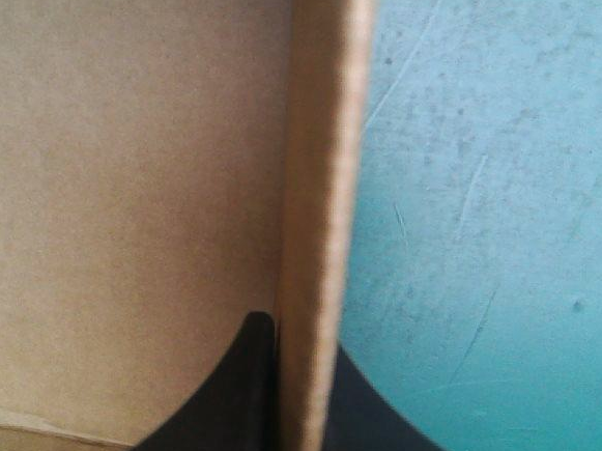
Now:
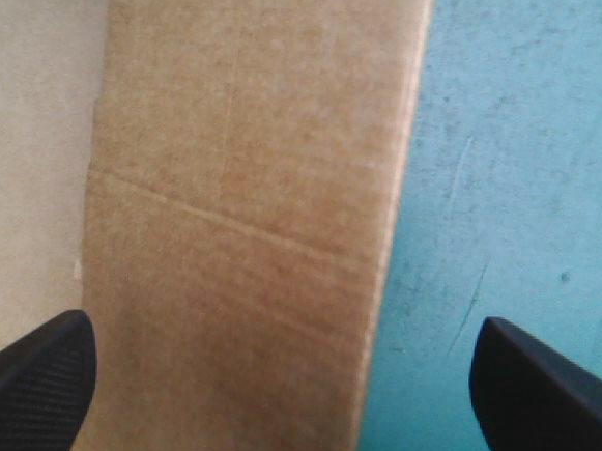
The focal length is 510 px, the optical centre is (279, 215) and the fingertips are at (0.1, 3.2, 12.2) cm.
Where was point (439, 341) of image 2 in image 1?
[442, 369]
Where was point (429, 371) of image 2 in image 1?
[431, 399]
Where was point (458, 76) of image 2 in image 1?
[475, 85]
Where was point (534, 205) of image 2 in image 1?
[550, 230]
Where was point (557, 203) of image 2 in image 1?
[576, 228]
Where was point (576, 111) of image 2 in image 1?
out of view
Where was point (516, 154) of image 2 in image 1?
[534, 174]
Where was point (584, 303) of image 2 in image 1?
[596, 333]
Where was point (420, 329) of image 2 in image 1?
[421, 357]
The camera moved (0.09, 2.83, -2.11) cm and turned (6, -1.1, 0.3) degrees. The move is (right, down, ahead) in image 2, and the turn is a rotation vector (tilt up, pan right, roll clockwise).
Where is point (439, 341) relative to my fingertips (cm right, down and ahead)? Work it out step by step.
Match in image 1: (442, 369)
Lens distortion: small
With the camera's turn undone = (442, 369) rotated by (-6, 1.1, -0.3) degrees = (460, 430)
Disparity in y = 430 - 341 = 89 px
Pixels from centre = 430 - 215 = 215 px
Depth = (focal length * move down - pixels from centre * move ahead) / disparity = (510 * 2.83 - 215 * (-2.11)) / 89 = (1443.3 - (-453.65)) / 89 = 1896.95 / 89 = 21.3 cm
Right of the camera = (x - centre x) * depth / focal length = (439 - 279) * 21.3 / 510 = 6.7 cm
Down from the camera = (y - centre y) * depth / focal length = (341 - 215) * 21.3 / 510 = 5.3 cm
Offset = (right, down, depth) - fingertips = (6.7, 5.3, 21.3) - (0.1, 3.2, 12.2) = (6.6, 2.1, 9.1) cm
Between the fingers? no
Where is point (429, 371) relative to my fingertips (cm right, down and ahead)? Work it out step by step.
Match in image 1: (431, 399)
Lens distortion: small
With the camera's turn undone = (431, 399) rotated by (-6, 1.1, -0.3) degrees = (450, 462)
Disparity in y = 462 - 371 = 91 px
Pixels from centre = 462 - 215 = 247 px
Depth = (focal length * move down - pixels from centre * move ahead) / disparity = (510 * 2.83 - 247 * (-2.11)) / 91 = (1443.3 - (-521.17)) / 91 = 1964.47 / 91 = 21.6 cm
Right of the camera = (x - centre x) * depth / focal length = (429 - 279) * 21.6 / 510 = 6.4 cm
Down from the camera = (y - centre y) * depth / focal length = (371 - 215) * 21.6 / 510 = 6.6 cm
Offset = (right, down, depth) - fingertips = (6.4, 6.6, 21.6) - (0.1, 3.2, 12.2) = (6.3, 3.4, 9.4) cm
Between the fingers? no
